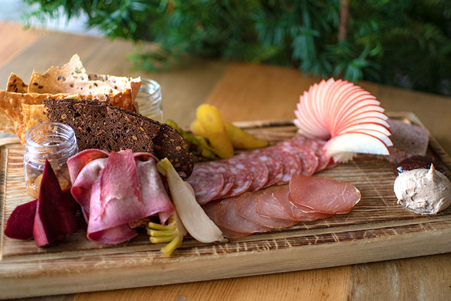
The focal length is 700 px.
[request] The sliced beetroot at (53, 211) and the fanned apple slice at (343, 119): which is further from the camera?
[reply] the fanned apple slice
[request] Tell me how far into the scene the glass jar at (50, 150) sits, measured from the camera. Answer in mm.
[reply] 523 mm
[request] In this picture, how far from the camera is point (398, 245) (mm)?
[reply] 533 mm
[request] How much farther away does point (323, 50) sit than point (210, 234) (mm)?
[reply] 295 mm
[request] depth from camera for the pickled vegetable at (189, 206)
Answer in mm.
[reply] 521 mm
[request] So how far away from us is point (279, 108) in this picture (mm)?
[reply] 781 mm
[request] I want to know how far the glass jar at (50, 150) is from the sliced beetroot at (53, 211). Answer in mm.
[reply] 47 mm
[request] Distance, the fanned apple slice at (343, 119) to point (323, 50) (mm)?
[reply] 212 mm
